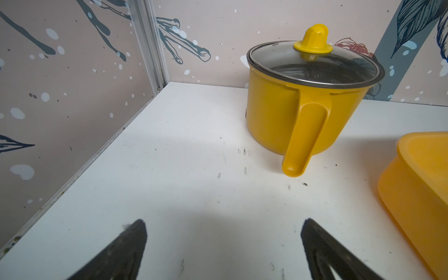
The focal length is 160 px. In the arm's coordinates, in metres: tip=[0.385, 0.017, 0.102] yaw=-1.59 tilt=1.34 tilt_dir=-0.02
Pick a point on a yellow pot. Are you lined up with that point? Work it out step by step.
Yellow pot: pixel (299, 112)
Spot straight below the gripper: (222, 267)
Offset right in the picture ≈ 0.074 m
Offset up in the picture ≈ 0.092 m
Picture right, in the arm's axes = (cos(yaw), sin(yaw)) = (cos(-1.59), sin(-1.59)) = (-0.019, -1.000)
Picture up, in the arm's axes = (-sin(yaw), cos(yaw)) = (1.000, -0.019)
Move = offset right · picture right + offset up · picture up = 0.074 · (-0.019, -1.000) + 0.092 · (1.000, -0.019) = (0.091, -0.076) m
Target = tip + move = (0.385, 0.017) + (0.091, -0.076) = (0.476, -0.059) m
Length of the move = √(0.091² + (-0.076)²) = 0.119 m
Lined up (within 0.02 m)? 0.119 ≥ 0.02, so no
